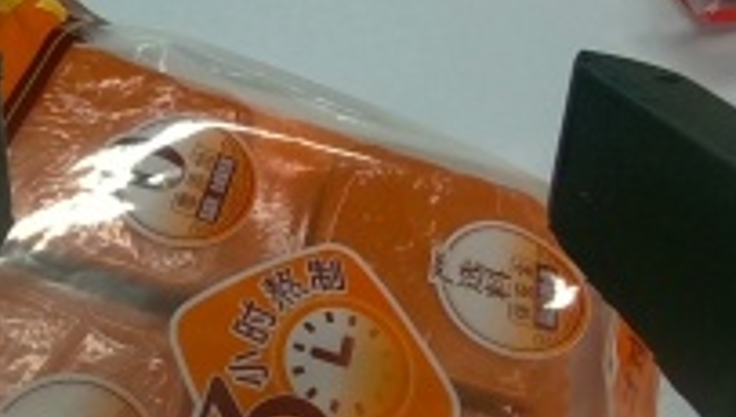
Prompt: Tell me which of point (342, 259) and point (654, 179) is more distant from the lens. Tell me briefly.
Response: Point (342, 259).

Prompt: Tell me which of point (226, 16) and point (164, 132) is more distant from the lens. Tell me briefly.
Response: Point (226, 16).

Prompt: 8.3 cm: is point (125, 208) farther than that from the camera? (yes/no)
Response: yes

